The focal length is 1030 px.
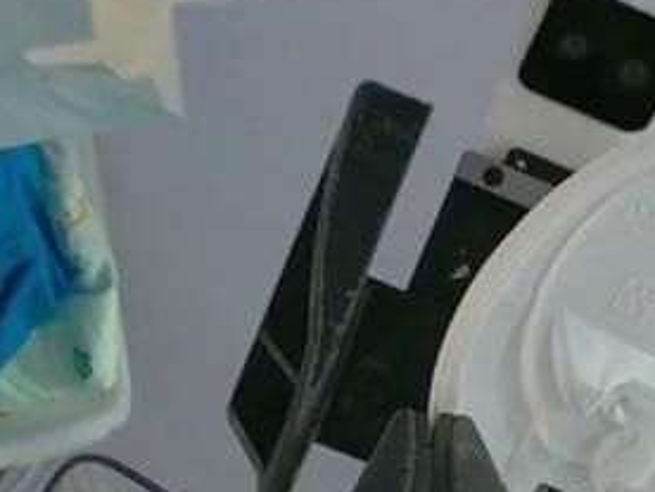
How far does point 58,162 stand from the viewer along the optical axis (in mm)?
831

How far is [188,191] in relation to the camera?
0.910m

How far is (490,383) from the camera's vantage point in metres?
0.158

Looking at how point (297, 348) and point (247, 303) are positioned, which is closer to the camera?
point (297, 348)

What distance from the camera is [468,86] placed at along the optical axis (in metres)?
0.858

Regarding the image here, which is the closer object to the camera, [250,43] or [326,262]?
[326,262]

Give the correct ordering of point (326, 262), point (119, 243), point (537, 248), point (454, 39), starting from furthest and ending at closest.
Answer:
point (119, 243) > point (454, 39) > point (326, 262) > point (537, 248)

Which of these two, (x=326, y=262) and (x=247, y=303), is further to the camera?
(x=247, y=303)

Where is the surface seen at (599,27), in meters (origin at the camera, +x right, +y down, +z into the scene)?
(0.075, -0.060, 0.279)

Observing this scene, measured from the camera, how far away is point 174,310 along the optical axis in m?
0.942

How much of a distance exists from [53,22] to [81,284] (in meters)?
0.376

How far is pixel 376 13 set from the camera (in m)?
0.851

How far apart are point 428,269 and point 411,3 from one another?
579 mm

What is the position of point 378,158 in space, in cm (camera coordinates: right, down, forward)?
(1.4, -2.3, 27.6)

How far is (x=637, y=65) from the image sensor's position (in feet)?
0.925

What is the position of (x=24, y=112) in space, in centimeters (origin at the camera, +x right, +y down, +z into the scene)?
(-15.1, -6.6, 53.7)

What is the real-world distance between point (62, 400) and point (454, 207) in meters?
0.579

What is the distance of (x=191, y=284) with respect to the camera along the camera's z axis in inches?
36.77

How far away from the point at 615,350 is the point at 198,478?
0.872m

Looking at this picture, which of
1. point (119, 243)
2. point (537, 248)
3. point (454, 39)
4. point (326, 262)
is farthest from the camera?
point (119, 243)

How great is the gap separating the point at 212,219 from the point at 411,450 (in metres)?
0.805

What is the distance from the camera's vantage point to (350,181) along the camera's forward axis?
272 millimetres

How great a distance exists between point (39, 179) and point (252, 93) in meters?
0.190
